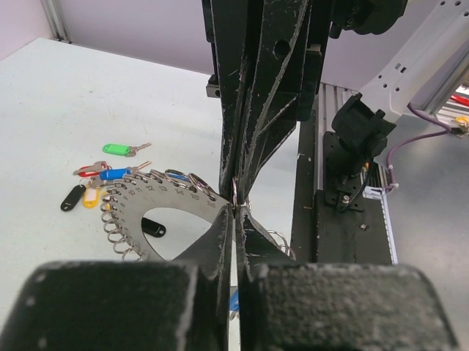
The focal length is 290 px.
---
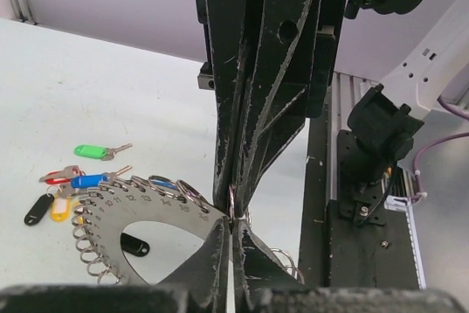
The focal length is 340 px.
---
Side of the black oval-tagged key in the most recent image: left.
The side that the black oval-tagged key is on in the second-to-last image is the left.
